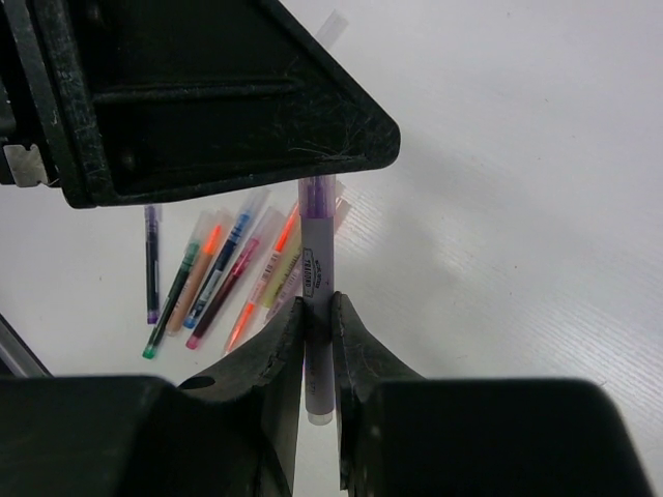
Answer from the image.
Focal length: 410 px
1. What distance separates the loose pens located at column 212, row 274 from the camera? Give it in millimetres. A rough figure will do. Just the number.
353
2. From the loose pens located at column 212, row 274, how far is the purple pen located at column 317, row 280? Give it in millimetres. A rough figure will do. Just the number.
233
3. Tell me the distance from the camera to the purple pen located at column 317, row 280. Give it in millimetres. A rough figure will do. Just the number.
142
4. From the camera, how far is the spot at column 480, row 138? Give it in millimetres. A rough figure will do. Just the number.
306
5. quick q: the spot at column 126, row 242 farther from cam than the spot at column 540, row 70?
Yes
